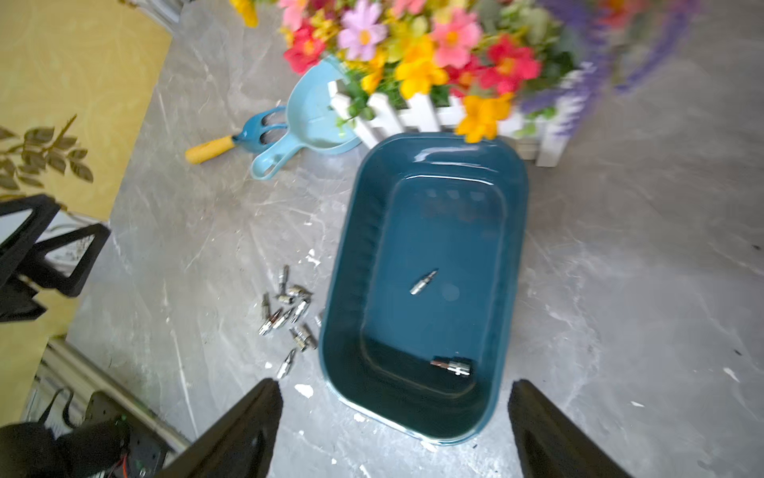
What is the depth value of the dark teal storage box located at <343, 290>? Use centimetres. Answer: Its depth is about 29.0 centimetres.
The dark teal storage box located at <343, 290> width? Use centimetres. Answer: I'd say 16.7 centimetres.
